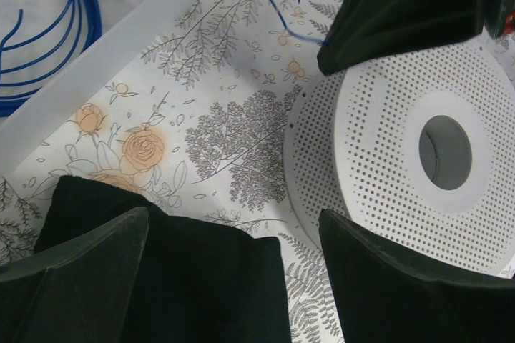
(1) Along the gripper's pointing direction, would the white perforated spool at 467,235 lie beyond a 10 mm advance? Answer yes or no.
Solution: Yes
(2) Determine how far the end effector tips are from the black cloth at 210,296. Measure in mm. Reply in plain English.
Solution: Close to 61 mm.
(3) Compared with the jaws, is the white perforated spool at 467,235 on the left or the right? Reply in plain English.
Solution: I'd say right.
